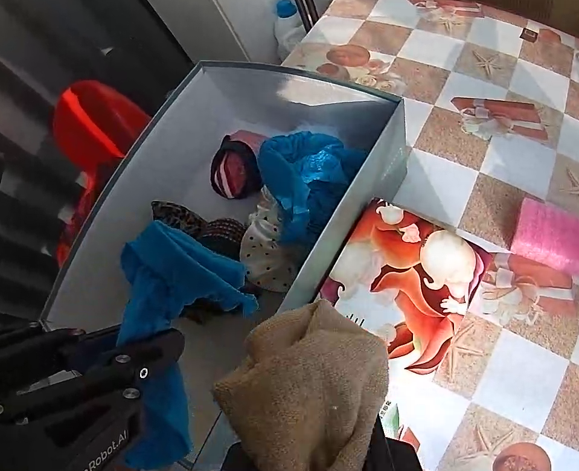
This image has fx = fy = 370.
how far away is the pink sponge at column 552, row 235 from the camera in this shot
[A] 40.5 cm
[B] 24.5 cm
B
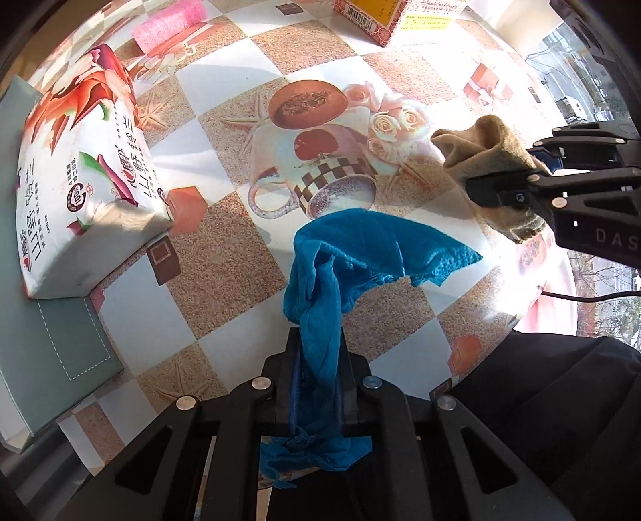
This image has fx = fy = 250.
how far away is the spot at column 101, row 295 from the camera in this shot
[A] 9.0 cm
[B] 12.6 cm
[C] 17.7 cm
B
